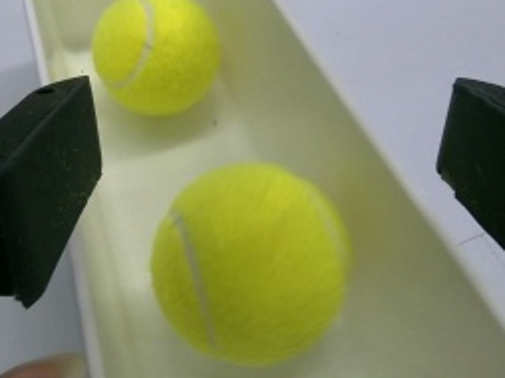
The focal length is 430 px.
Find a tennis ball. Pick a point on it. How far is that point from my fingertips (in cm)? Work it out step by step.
Where the fingertips would meet: pixel (261, 120), depth ≈ 10.8 cm
Tennis ball: pixel (253, 249), depth ≈ 13.9 cm
Ahead = object depth − fingertip depth = 13.9 − 10.8 = 3.1 cm
Right of the fingertips ≈ -0.1 cm
Down from the fingertips ≈ 4.0 cm
Straight-line distance = √(ahead² + right² + down²) = √(3.1² + (-0.1)² + 4.0²) = 5.1 cm
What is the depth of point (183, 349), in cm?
18.4
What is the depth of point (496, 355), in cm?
11.1
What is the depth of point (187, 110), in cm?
25.4
